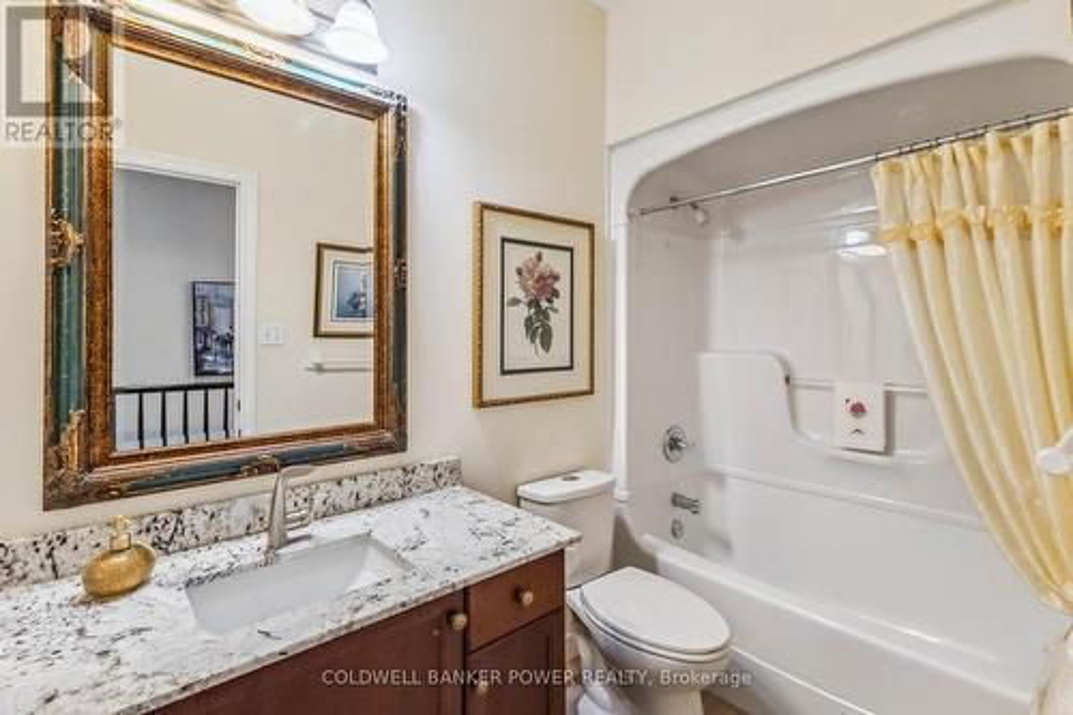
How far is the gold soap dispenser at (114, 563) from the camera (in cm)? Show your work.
Edges: (130, 523), (85, 594)
Physical span: about 15.6 cm
Span in pixels = sqrt((130 - 85)^2 + (594 - 523)^2) = 84 px
Focal length: about 510 px
Distance from the camera = focal length * physical span / span in pixels = 510 * 15.6 / 84 = 94.7 cm
